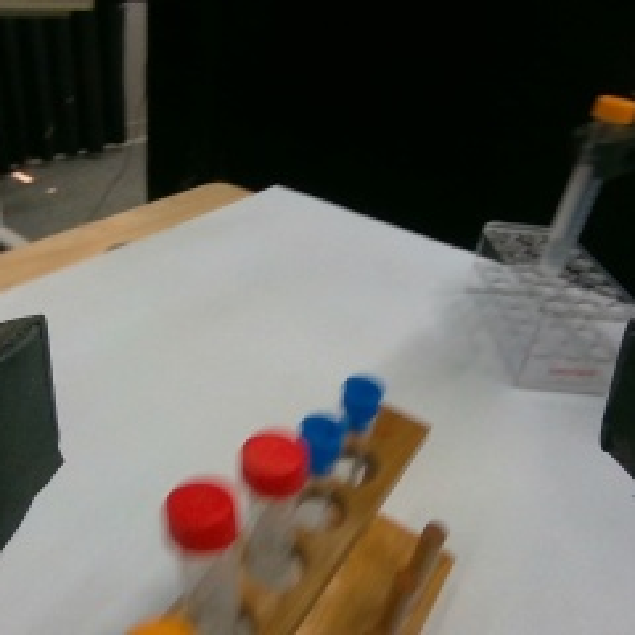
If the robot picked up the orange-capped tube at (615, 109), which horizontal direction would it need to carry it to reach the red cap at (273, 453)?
Left
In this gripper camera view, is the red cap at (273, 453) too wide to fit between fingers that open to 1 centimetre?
Yes
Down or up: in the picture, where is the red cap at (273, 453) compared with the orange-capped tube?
Down
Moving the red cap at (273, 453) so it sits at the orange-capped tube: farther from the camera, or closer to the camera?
Farther
